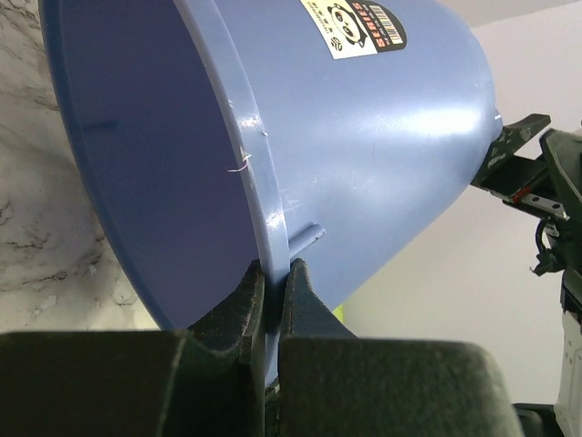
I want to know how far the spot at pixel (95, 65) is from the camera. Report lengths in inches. The range from the camera to the spot at pixel (95, 65) is 7.7 in.
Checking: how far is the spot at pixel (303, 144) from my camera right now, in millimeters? Looking through the camera, the spot at pixel (303, 144) is about 123 mm away.
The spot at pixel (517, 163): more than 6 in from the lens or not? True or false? True
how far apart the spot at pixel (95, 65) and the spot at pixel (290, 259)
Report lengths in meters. Between the spot at pixel (95, 65) and the spot at pixel (290, 259), the distance is 0.163 m.
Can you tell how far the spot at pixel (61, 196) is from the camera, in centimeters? The estimated depth of the spot at pixel (61, 196) from the camera is 25.8 cm.
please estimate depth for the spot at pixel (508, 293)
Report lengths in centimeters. Measured from the camera, the spot at pixel (508, 293) is 76.9 cm away.
